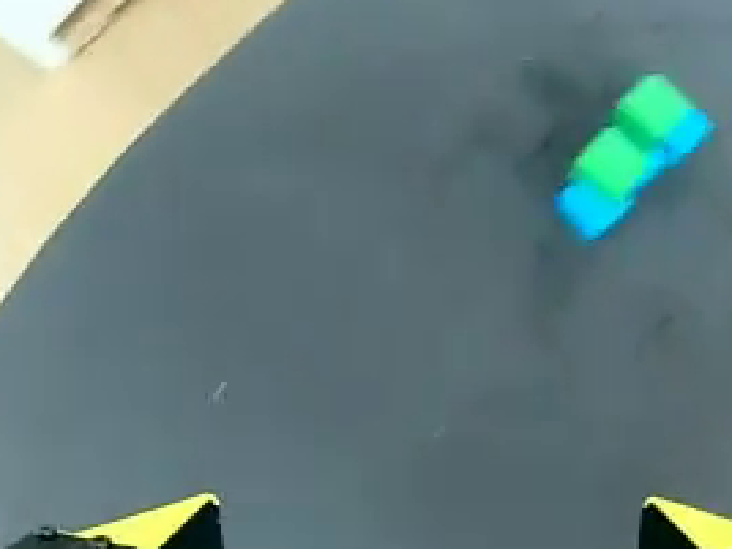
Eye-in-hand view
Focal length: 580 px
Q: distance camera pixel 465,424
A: Roughly 13.1 in.
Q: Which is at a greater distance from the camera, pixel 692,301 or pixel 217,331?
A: Pixel 217,331.
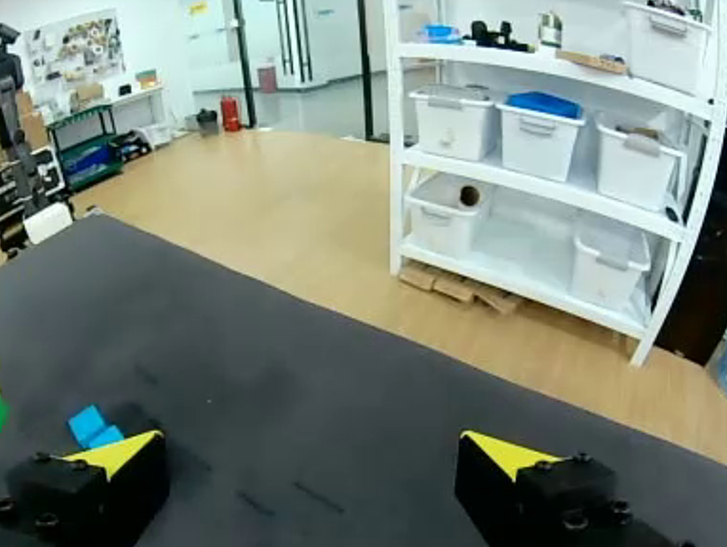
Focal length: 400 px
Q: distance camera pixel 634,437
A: Roughly 11.0 in.
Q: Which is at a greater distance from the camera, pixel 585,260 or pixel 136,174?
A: Pixel 136,174.
